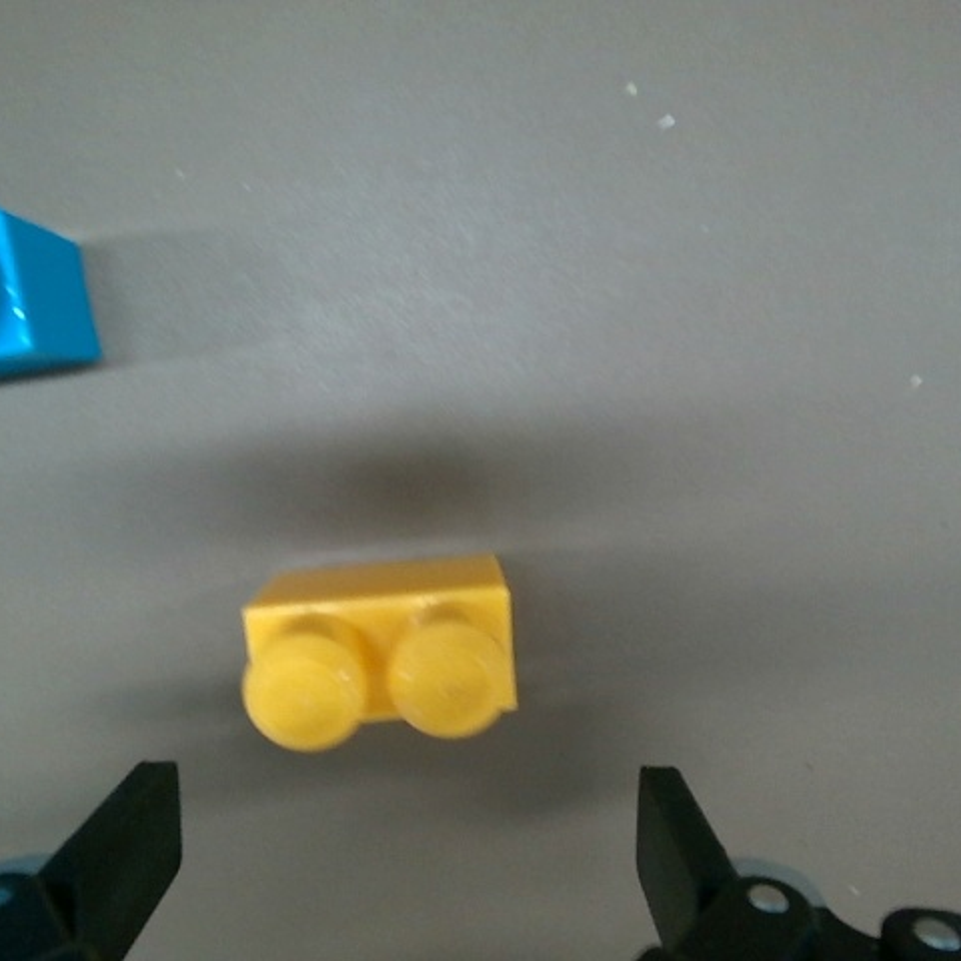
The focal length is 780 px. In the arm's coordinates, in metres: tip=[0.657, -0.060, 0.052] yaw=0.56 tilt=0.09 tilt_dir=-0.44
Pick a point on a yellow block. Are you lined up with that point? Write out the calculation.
Yellow block: pixel (367, 641)
Spot straight below the gripper: (415, 674)
Gap right in the image ≈ -0.010 m
Gap up in the image ≈ 0.024 m
Image right, in the arm's axes = (cos(yaw), sin(yaw)) = (cos(0.56), sin(0.56)) = (0.847, 0.531)
Image up, in the arm's axes = (-sin(yaw), cos(yaw)) = (-0.531, 0.847)
Move = gap right × image right + gap up × image up = -0.010 × (0.847, 0.531) + 0.024 × (-0.531, 0.847) = (-0.021, 0.015) m
Target = tip + move = (0.657, -0.060) + (-0.021, 0.015) = (0.636, -0.045) m
Length of the move = √((-0.021)² + 0.015²) = 0.026 m
Lined up (within 0.02 m)? 0.026 ≥ 0.02, so no
